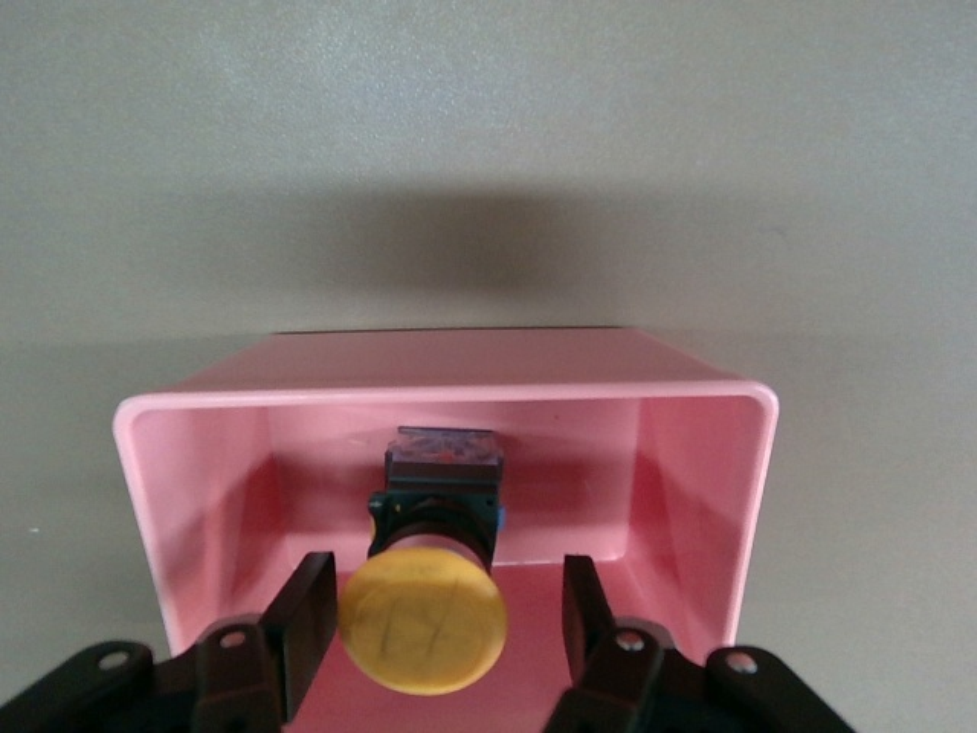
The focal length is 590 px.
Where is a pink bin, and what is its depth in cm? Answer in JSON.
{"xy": [635, 446], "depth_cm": 21.2}
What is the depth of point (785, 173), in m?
0.18
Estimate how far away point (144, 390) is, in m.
0.19
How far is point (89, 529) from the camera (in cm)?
20.9
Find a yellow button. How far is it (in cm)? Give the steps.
Position in the image: (422, 611)
Opposite edges: (339, 620), (506, 620)
Span in pixels = 506 - 339 = 167 px
Real span ≈ 3.7 cm
Depth = focal length * real span / span in pixels = 590 * 3.7 / 167 = 13.1 cm
